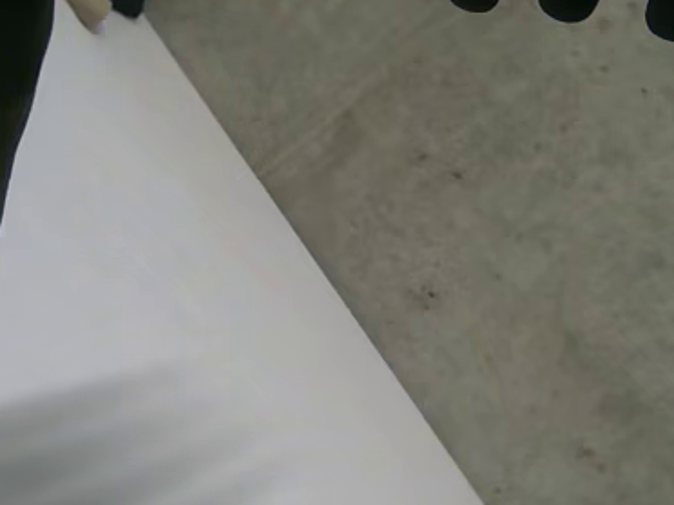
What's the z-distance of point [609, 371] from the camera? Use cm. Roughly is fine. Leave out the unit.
64
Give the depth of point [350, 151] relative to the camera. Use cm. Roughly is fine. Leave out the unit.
73
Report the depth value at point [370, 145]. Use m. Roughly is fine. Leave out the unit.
0.72
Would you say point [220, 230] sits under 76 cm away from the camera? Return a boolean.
True
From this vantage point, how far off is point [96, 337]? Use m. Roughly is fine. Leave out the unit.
0.36
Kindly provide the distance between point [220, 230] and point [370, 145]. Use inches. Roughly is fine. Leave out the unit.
8
